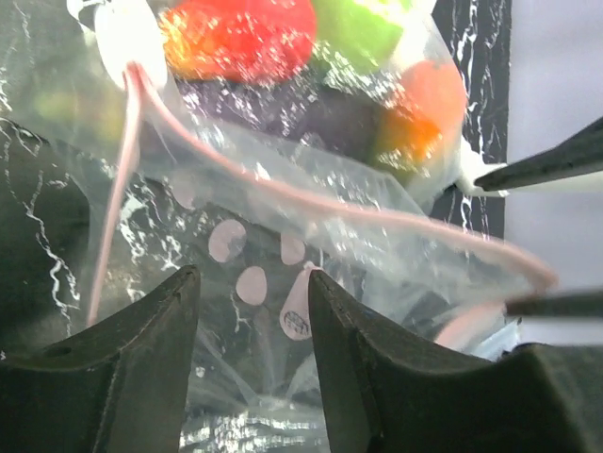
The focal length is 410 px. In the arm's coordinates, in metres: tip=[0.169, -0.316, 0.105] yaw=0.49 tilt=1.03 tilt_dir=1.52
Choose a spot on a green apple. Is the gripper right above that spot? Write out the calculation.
Green apple: pixel (358, 28)
Spot straight below the gripper: (142, 256)
Error right in the image: about 0.086 m
Error up in the image: about 0.119 m
Image right, in the arm's axes = (cos(yaw), sin(yaw)) = (cos(0.49), sin(0.49)) = (0.882, 0.471)
Image up, in the arm's axes = (-sin(yaw), cos(yaw)) = (-0.471, 0.882)
Move = error right * image right + error up * image up = 0.086 * (0.882, 0.471) + 0.119 * (-0.471, 0.882) = (0.020, 0.145) m
Goal = tip + move = (0.169, -0.316) + (0.020, 0.145) = (0.189, -0.171) m
Length of the move = sqrt(0.020^2 + 0.145^2) = 0.146 m
Lined up (within 0.02 m)? 0.146 >= 0.02, so no
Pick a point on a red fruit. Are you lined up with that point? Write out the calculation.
Red fruit: pixel (236, 40)
Spot straight below the gripper: (142, 256)
Error right in the image: about 0.025 m
Error up in the image: about 0.104 m
Image right, in the arm's axes = (cos(yaw), sin(yaw)) = (cos(0.49), sin(0.49)) = (0.882, 0.471)
Image up, in the arm's axes = (-sin(yaw), cos(yaw)) = (-0.471, 0.882)
Move = error right * image right + error up * image up = 0.025 * (0.882, 0.471) + 0.104 * (-0.471, 0.882) = (-0.027, 0.104) m
Goal = tip + move = (0.169, -0.316) + (-0.027, 0.104) = (0.142, -0.212) m
Length of the move = sqrt((-0.027)^2 + 0.104^2) = 0.107 m
Lined up (within 0.02 m)? 0.107 >= 0.02, so no
